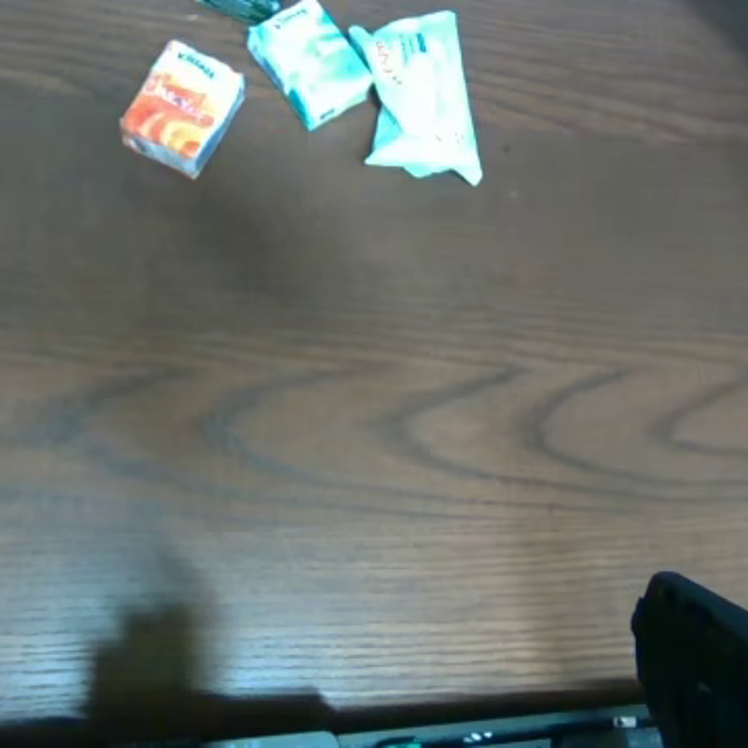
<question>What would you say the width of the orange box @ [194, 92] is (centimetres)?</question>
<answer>Somewhere near 5.7 centimetres.</answer>
